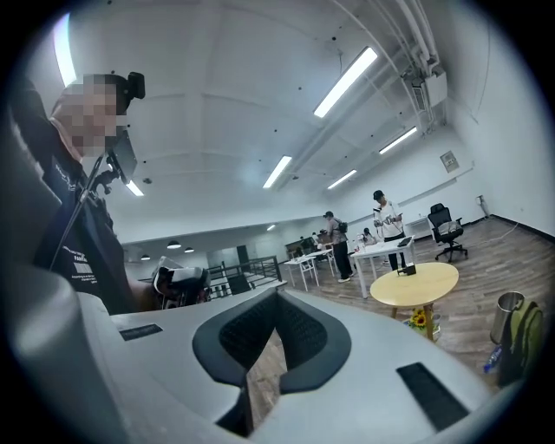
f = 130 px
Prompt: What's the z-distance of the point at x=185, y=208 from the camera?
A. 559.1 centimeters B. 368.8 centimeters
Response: B

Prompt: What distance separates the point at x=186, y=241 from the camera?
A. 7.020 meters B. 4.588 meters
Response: A

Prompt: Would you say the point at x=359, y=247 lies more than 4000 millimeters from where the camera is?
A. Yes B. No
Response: B

